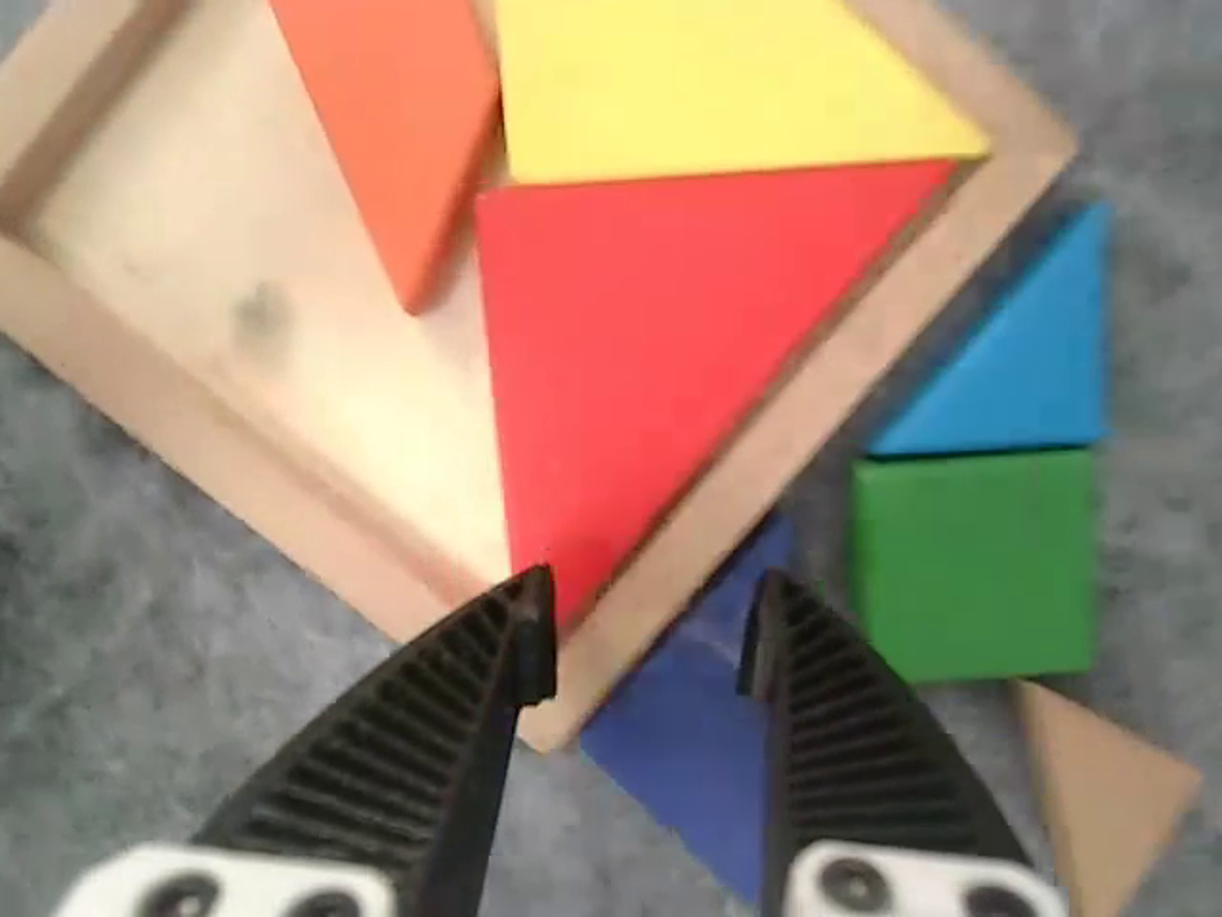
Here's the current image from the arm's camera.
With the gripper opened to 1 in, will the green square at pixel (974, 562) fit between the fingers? No.
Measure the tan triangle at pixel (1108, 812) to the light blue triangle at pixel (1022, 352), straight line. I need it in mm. Roughly 78 mm.
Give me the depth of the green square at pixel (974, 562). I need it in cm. Roughly 13.5 cm.
